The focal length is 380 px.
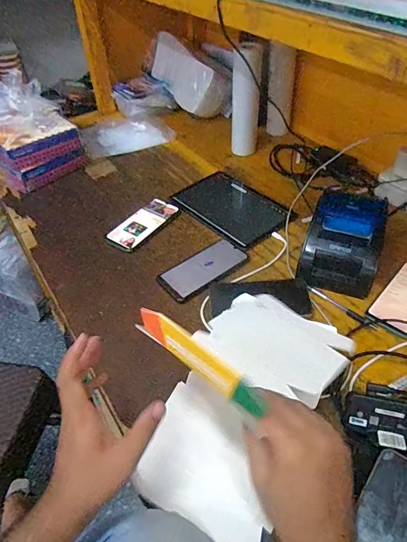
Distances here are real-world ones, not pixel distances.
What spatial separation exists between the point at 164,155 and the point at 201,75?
0.248 m

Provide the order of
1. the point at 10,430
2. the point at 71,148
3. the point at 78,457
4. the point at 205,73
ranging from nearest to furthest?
the point at 78,457
the point at 10,430
the point at 71,148
the point at 205,73

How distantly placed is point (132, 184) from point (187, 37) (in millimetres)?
558

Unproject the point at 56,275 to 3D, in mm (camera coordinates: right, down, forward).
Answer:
(-277, 9, 717)

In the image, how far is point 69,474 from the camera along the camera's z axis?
360 mm

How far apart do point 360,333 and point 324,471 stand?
1.078 ft

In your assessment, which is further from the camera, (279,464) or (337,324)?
(337,324)

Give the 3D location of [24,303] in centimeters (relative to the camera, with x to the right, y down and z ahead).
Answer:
(-71.5, 13.0, 152.0)

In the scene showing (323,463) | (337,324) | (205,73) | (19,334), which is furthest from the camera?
(19,334)

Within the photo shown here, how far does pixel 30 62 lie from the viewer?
164.4cm

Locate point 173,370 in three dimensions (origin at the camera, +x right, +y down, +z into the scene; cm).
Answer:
(-4.7, 15.5, 59.4)

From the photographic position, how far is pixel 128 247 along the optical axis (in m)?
0.761

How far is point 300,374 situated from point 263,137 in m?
0.696

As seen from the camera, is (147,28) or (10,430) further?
(147,28)

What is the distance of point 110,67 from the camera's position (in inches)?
44.40

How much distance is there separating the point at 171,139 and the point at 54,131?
0.315 metres

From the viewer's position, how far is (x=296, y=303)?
649 mm

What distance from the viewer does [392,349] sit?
22.71 inches

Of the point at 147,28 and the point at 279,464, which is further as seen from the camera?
the point at 147,28

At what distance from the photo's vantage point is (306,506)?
0.314 m

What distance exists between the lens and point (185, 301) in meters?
0.659

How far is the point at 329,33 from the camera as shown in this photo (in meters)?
0.440

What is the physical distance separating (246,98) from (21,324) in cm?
122.6
